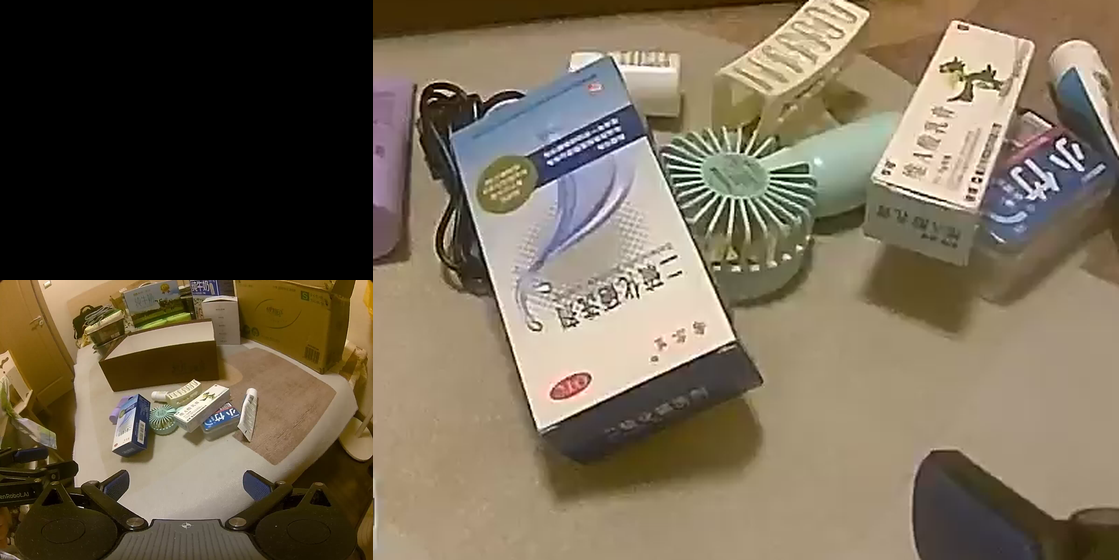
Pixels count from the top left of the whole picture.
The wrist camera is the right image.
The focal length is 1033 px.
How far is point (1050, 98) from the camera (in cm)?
48.2
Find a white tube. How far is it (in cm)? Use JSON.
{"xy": [1115, 133], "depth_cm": 41.9}
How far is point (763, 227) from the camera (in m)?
0.365
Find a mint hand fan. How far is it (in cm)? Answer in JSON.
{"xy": [747, 199], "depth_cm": 37.0}
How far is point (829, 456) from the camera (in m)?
0.335
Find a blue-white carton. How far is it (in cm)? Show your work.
Location: (594, 257)
Opposite edges: (497, 305), (684, 221)
Size in pixels = sqrt((684 - 497)^2 + (305 - 221)^2) = 205 px
Actual size: about 6.4 cm
Depth = focal length * actual size / size in pixels = 1033 * 6.4 / 205 = 32.2 cm
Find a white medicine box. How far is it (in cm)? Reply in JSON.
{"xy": [944, 161], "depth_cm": 35.5}
